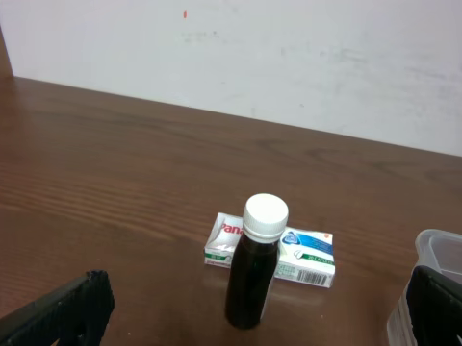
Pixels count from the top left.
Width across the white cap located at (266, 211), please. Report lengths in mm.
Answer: 29 millimeters
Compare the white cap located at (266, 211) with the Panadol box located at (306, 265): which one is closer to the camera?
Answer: The white cap
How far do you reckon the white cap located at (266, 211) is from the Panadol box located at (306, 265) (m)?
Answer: 0.100 meters
